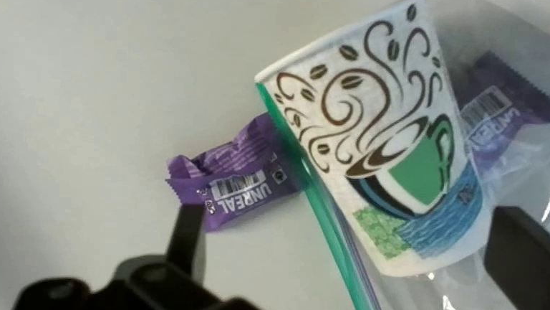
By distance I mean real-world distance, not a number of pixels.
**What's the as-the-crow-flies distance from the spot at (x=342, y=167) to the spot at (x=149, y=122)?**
5.2 in

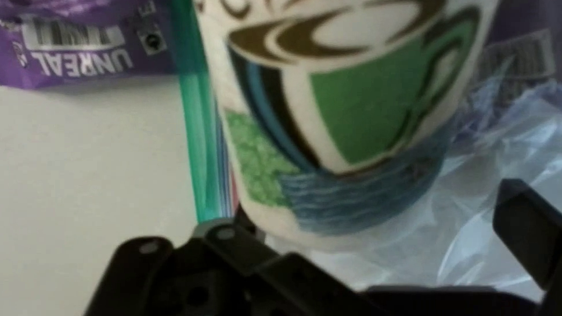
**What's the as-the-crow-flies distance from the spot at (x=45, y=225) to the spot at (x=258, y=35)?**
6.1 in

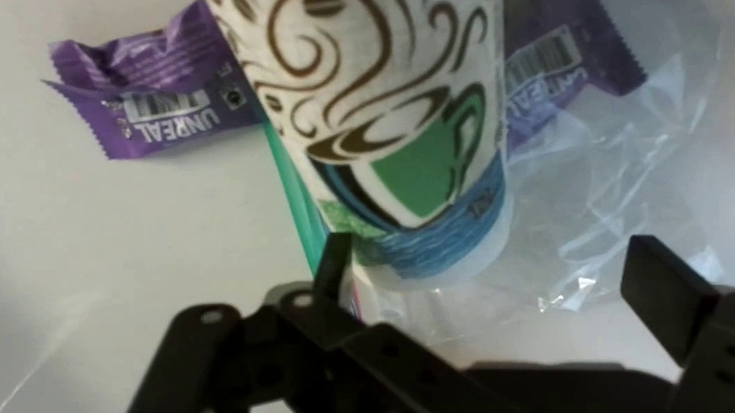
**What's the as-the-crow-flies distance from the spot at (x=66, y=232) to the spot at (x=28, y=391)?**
4.1 in

